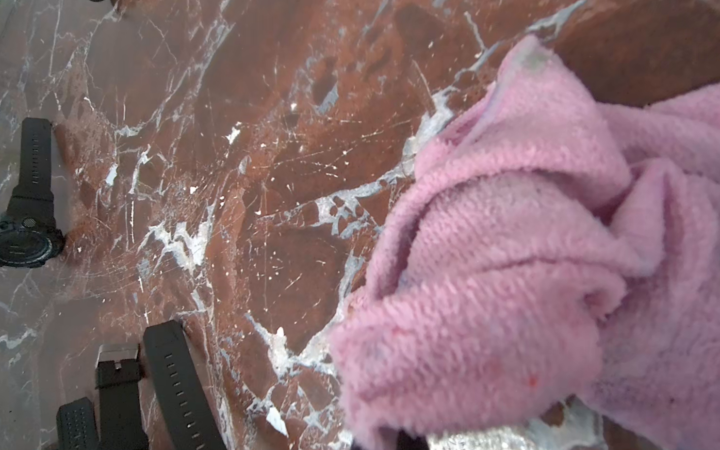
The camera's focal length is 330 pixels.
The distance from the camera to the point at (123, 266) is 11in.
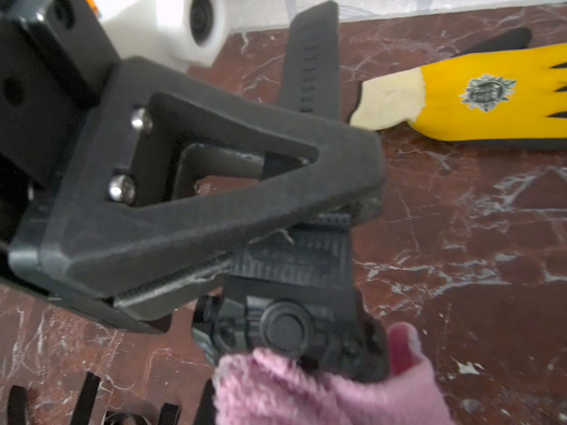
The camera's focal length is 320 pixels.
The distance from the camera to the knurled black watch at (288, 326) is 3in.
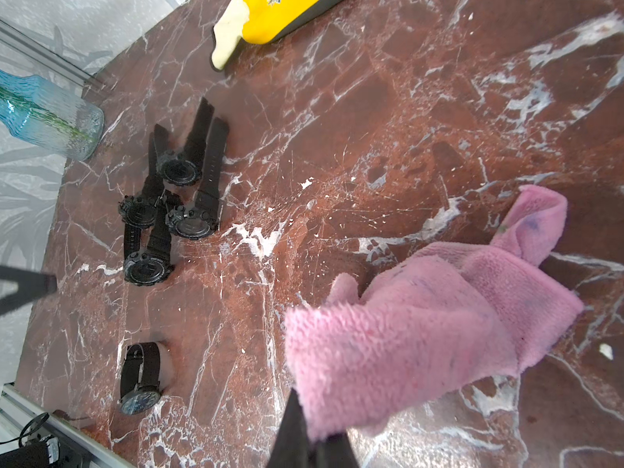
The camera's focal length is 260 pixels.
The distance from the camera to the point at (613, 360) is 6in.
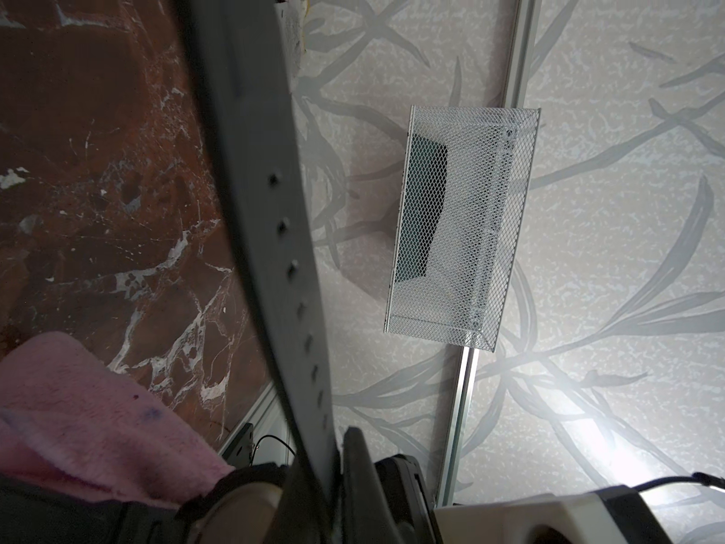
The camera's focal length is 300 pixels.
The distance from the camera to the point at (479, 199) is 22in.
